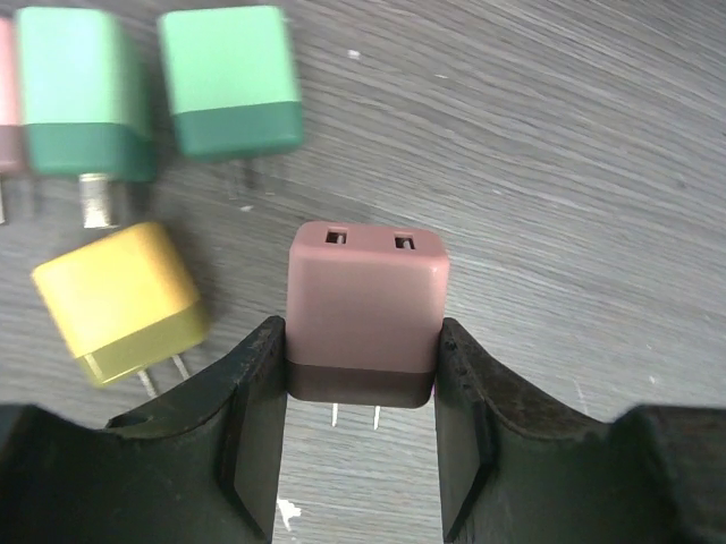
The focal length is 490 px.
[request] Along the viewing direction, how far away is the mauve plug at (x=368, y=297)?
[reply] 12.1 cm
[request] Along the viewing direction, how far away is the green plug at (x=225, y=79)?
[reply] 15.4 cm
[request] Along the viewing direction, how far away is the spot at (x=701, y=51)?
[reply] 22.3 cm
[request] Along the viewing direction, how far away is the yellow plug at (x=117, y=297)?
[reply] 15.7 cm
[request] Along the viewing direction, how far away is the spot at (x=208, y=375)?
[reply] 10.0 cm
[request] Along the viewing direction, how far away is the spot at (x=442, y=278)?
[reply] 12.1 cm
